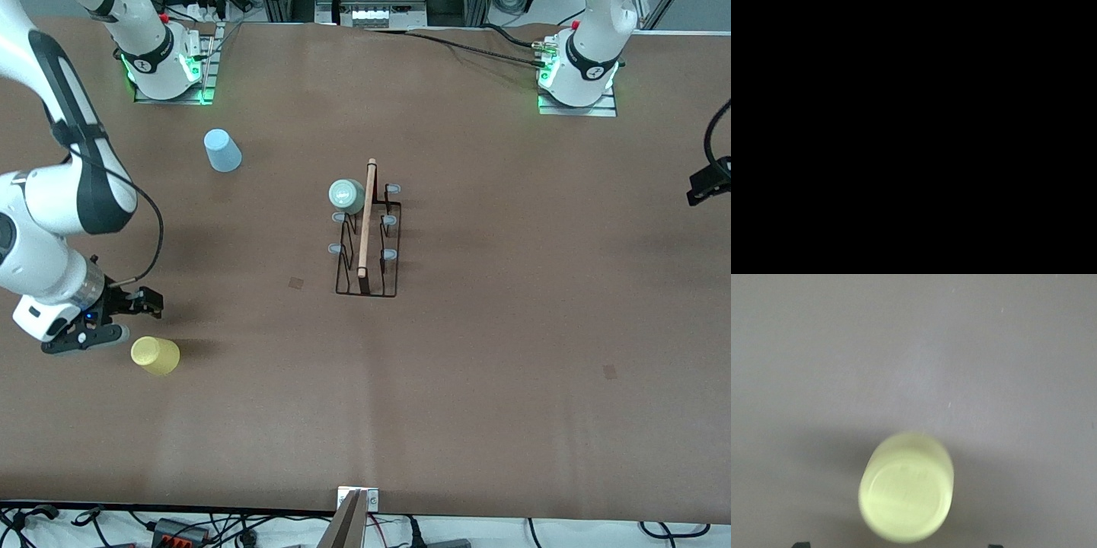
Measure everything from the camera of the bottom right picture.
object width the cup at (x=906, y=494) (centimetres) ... 5.5
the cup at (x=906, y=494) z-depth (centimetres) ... 17.5
